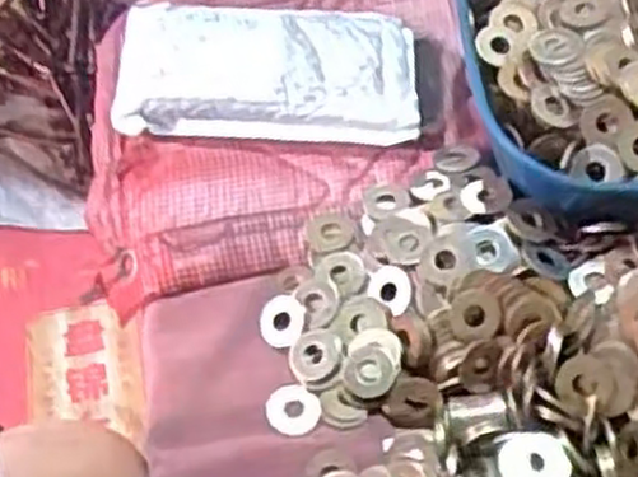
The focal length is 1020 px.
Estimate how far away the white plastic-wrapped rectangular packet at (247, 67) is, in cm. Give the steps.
Endpoints: (118, 67), (417, 80)
Real size ≈ 16.7 cm
Size in the image = √((417 − 118)² + (80 − 67)²) = 299 px
Depth = focal length × real size ÷ size in the image = 1020 × 16.7 ÷ 299 = 57.0 cm
